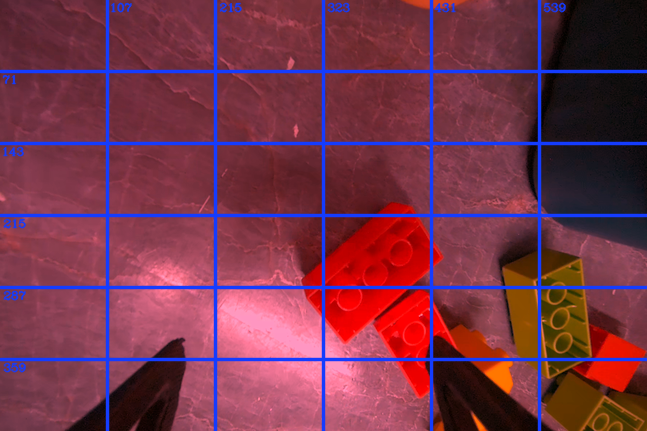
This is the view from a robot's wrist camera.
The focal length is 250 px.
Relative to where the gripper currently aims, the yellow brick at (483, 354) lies ten centimetres to the right and four centimetres down.
